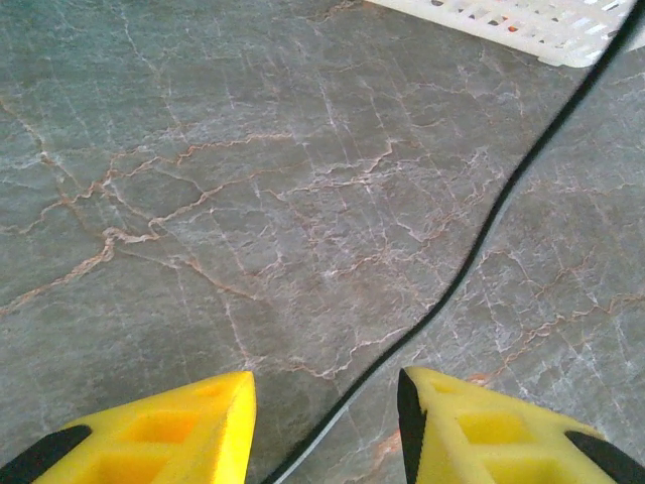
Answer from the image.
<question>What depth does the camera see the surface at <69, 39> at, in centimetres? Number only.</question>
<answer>12</answer>
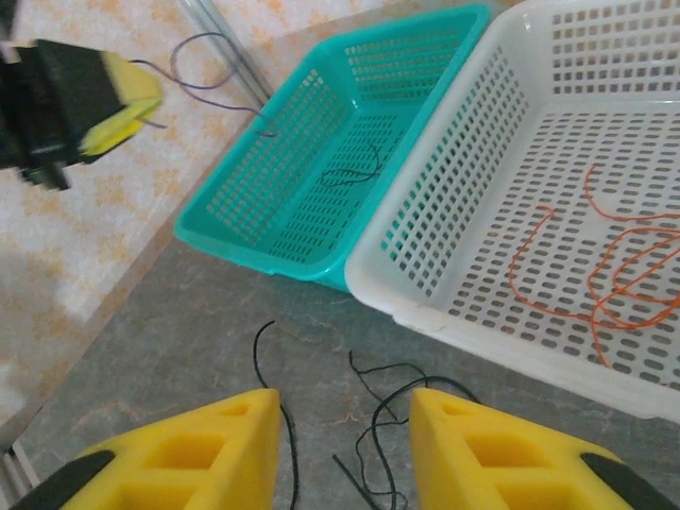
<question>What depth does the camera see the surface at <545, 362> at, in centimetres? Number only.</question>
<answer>21</answer>
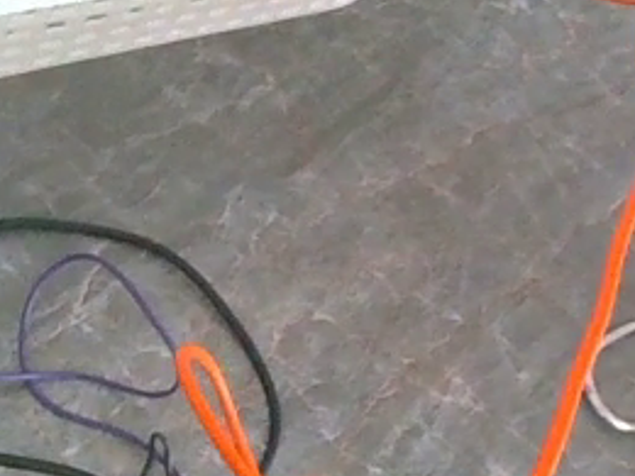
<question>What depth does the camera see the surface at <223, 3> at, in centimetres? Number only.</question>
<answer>30</answer>
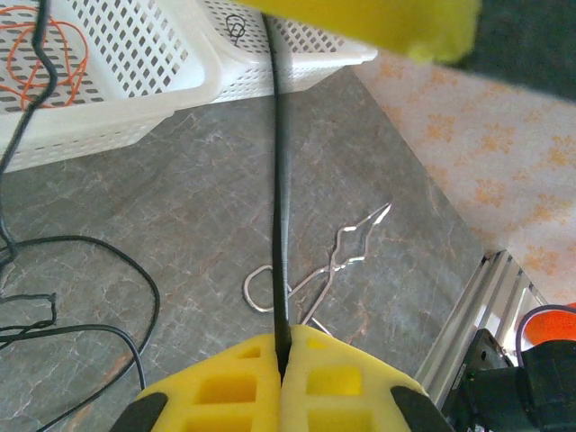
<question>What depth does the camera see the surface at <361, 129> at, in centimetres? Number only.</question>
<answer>54</answer>
